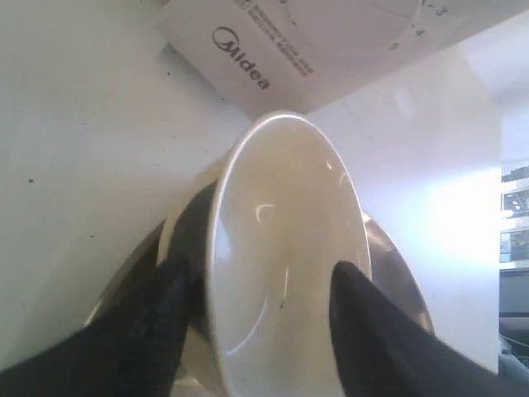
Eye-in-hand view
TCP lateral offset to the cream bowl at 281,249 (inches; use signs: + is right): +0.4
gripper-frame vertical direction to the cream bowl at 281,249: down
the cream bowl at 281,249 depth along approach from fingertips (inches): 3.2
